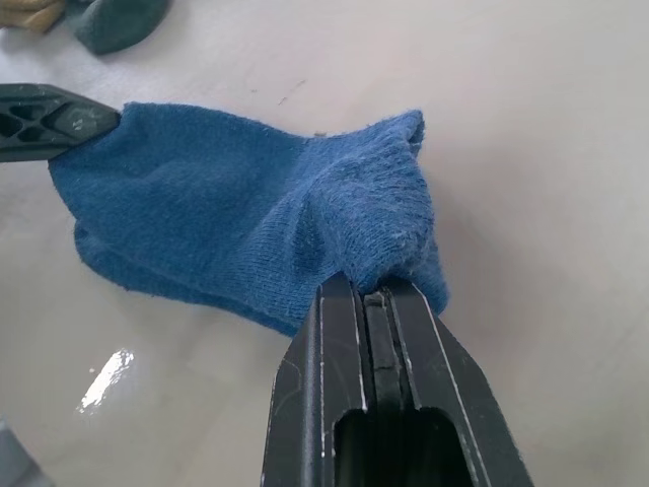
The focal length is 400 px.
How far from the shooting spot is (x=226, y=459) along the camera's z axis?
0.468 ft

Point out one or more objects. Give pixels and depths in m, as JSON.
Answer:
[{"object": "bunched sock", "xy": [244, 223], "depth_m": 0.148}]

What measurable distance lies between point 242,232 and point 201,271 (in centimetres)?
2.0

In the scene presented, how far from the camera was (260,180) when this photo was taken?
0.524 ft

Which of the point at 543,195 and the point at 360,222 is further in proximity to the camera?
the point at 543,195

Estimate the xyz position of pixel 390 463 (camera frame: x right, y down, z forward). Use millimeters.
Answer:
(11, 34, 61)

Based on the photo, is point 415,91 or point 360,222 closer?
point 360,222

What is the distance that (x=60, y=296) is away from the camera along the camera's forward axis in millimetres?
194

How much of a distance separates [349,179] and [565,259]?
85 mm

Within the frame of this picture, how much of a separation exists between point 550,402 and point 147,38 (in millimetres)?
298

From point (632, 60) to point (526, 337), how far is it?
12.7cm

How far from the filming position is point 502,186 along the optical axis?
0.154 m

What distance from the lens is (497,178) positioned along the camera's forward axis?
15.6cm

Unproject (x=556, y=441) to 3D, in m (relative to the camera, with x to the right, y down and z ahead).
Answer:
(0.071, 0.059, 0.118)

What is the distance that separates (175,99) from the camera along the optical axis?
0.230 m

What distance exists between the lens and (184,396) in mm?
156

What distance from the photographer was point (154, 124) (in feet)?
0.541

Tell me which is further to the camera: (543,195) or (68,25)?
(68,25)
